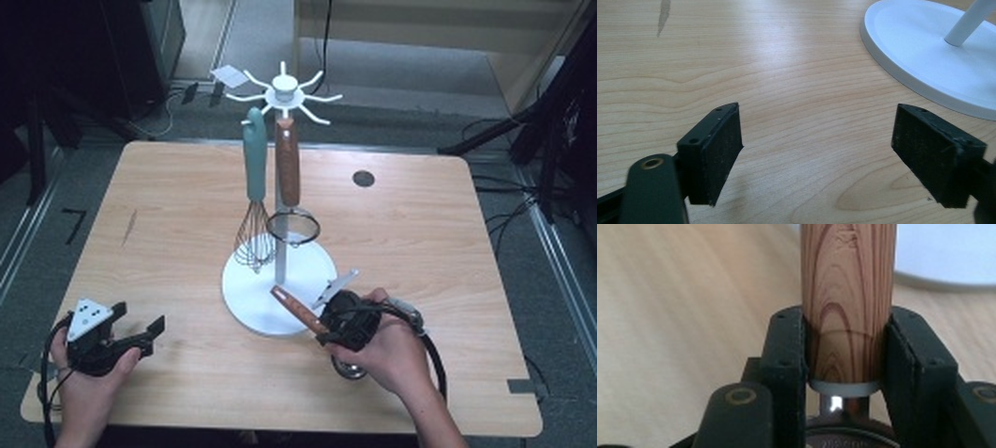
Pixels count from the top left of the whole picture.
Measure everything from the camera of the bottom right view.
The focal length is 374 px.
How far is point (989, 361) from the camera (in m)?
0.14
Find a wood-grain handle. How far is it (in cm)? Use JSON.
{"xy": [851, 250], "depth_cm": 8.8}
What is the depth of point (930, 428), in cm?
7.8
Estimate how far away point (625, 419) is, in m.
0.14
